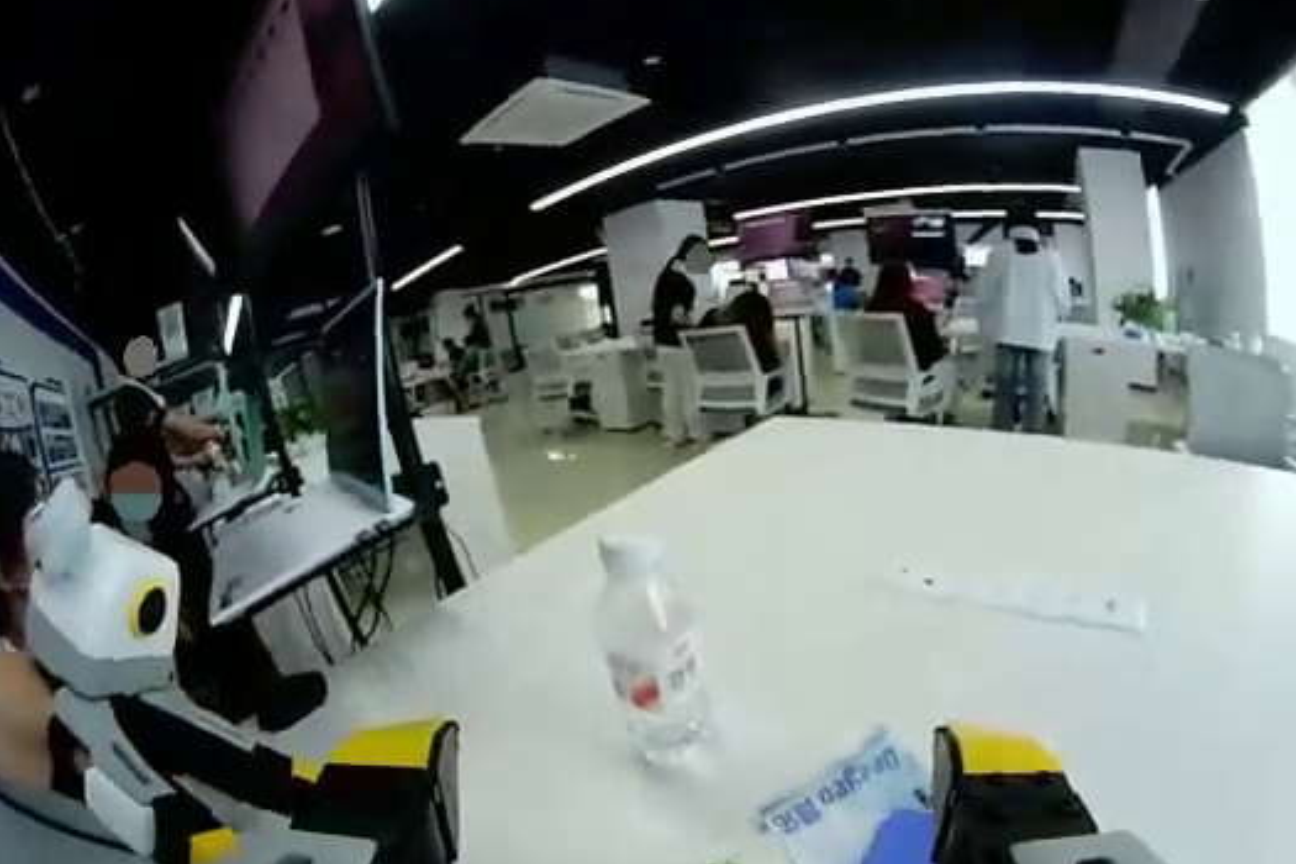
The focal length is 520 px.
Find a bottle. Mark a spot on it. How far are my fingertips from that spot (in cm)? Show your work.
Where the fingertips would meet: at (734, 716), depth ~ 12.8 cm
Bottle: at (643, 615), depth ~ 29.5 cm
Ahead = object depth - fingertip depth = 29.5 - 12.8 = 16.7 cm
Right of the fingertips ~ -3.9 cm
Down from the fingertips ~ 0.9 cm
Total distance = sqrt(ahead**2 + right**2 + down**2) = sqrt(16.7**2 + (-3.9)**2 + 0.9**2) = 17.2 cm
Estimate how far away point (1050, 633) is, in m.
0.378
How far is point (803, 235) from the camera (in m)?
3.138
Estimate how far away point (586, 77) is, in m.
2.247
